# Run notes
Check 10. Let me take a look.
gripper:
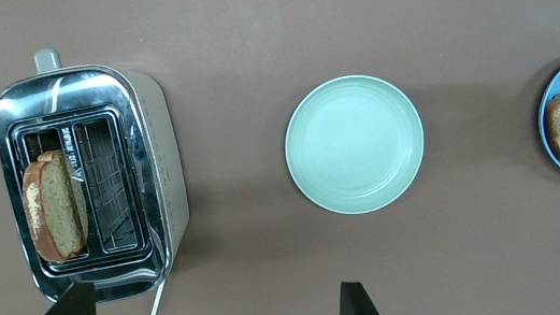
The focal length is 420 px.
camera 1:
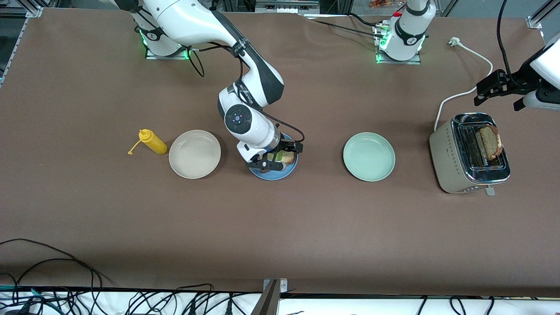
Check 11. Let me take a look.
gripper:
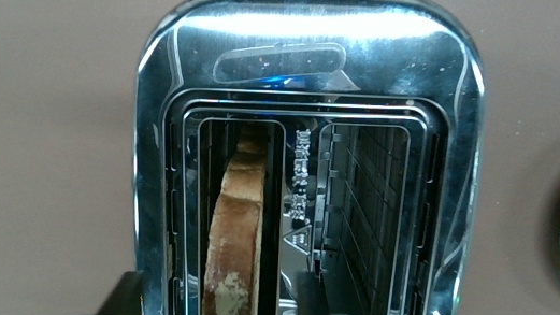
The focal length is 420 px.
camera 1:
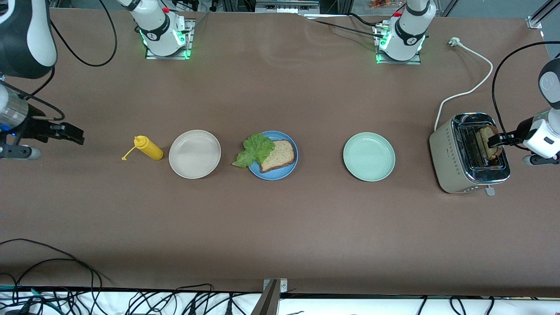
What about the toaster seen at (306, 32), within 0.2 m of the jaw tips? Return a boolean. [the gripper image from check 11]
true

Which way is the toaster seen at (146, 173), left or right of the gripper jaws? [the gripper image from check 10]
Left.

